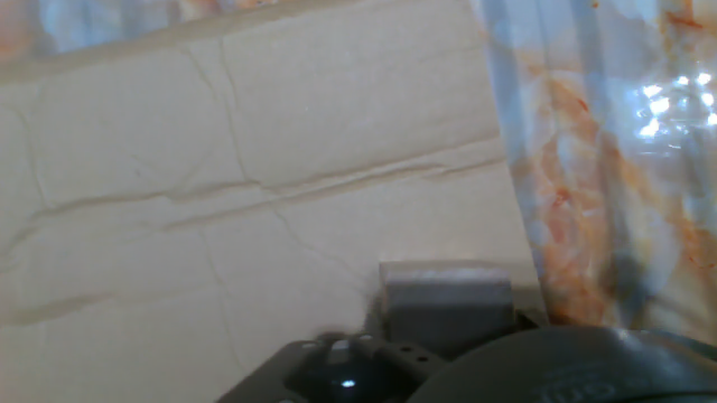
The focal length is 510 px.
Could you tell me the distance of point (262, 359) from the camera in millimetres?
238

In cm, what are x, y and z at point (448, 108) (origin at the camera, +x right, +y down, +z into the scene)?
(4.0, -4.7, 24.6)

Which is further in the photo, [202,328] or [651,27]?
[651,27]

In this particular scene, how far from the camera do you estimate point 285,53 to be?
245 mm

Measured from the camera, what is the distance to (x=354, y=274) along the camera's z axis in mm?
241

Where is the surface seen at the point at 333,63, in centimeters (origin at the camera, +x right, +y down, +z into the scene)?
(-1.6, -6.8, 24.5)

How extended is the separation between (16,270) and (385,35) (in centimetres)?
20.7

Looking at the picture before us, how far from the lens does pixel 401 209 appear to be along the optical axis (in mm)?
244

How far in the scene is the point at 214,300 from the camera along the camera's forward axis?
0.784ft

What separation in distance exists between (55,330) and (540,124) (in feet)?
0.830

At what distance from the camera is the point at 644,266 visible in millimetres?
255

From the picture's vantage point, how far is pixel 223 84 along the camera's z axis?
243 mm

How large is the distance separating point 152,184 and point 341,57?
108mm

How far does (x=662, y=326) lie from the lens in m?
0.254

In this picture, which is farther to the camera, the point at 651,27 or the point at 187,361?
the point at 651,27

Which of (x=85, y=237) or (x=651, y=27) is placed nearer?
(x=85, y=237)

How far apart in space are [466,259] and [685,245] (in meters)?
0.113

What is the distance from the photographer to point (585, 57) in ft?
0.848

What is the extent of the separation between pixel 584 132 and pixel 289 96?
14.8cm

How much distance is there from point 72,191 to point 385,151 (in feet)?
0.488

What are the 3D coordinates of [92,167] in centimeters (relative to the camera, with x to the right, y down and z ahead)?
(-12.9, -1.7, 24.0)
